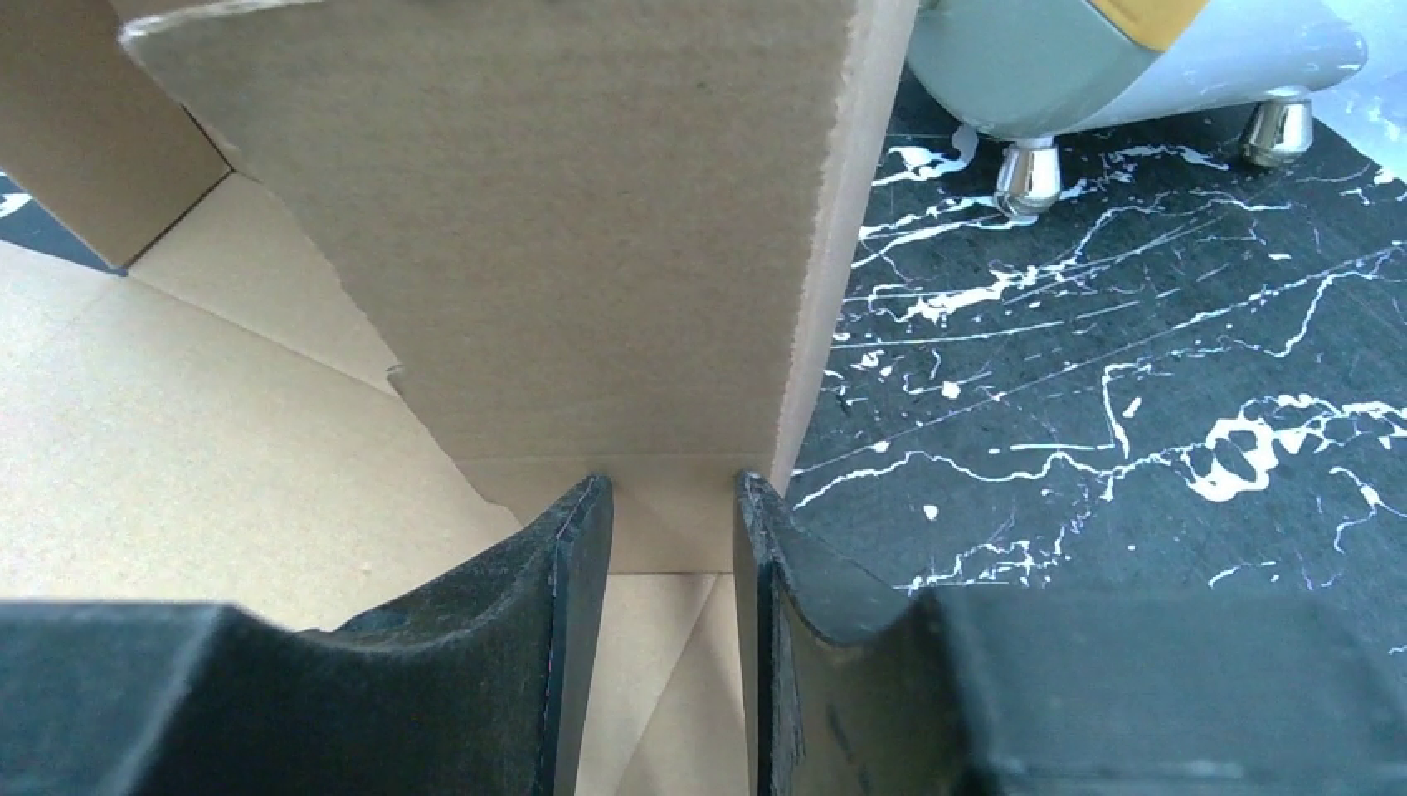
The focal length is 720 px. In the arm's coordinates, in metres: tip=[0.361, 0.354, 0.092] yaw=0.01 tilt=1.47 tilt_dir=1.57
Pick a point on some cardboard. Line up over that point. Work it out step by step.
Cardboard: at (110, 153)
Where the gripper would land: (666, 490)
Gap right in the picture ~ -0.198 m
Gap up in the picture ~ 0.147 m
Picture right, in the arm's axes = (cos(yaw), sin(yaw)) = (cos(0.01), sin(0.01)) = (1.000, 0.010)
Picture up, in the arm's axes = (-sin(yaw), cos(yaw)) = (-0.010, 1.000)
Move = gap right * picture right + gap up * picture up = -0.198 * (1.000, 0.010) + 0.147 * (-0.010, 1.000) = (-0.199, 0.145) m
Goal = tip + move = (0.361, 0.354) + (-0.199, 0.145) = (0.162, 0.499) m
Length of the move = sqrt((-0.199)**2 + 0.145**2) = 0.246 m
Lined up already (within 0.02 m)? 0.246 >= 0.02, so no
